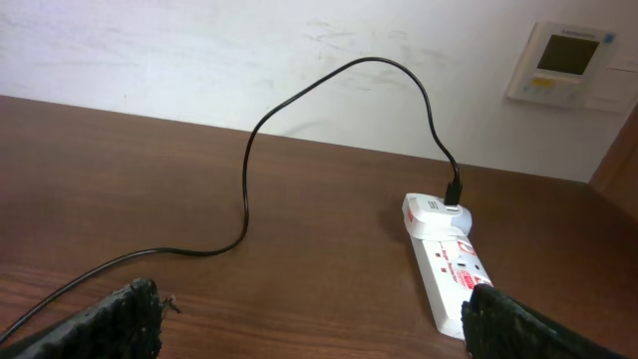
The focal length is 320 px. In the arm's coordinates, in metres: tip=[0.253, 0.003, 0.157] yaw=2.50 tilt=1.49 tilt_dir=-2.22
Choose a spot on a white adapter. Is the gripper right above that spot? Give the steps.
White adapter: at (437, 223)
Going straight down, the gripper lands: below the picture
Gap right in the picture ≈ 0.150 m
Gap up in the picture ≈ 0.223 m
Picture right, in the arm's axes = (cos(yaw), sin(yaw)) = (cos(2.50), sin(2.50)) = (-0.801, 0.598)
Picture up, in the arm's axes = (-sin(yaw), cos(yaw)) = (-0.598, -0.801)
Move = gap right · picture right + gap up · picture up = 0.150 · (-0.801, 0.598) + 0.223 · (-0.598, -0.801) = (-0.254, -0.089) m
Target = tip + move = (0.253, 0.003) + (-0.254, -0.089) = (-0.001, -0.086) m
Length of the move = √((-0.254)² + (-0.089)²) = 0.269 m
Lined up (within 0.02 m)? 0.269 ≥ 0.02, so no
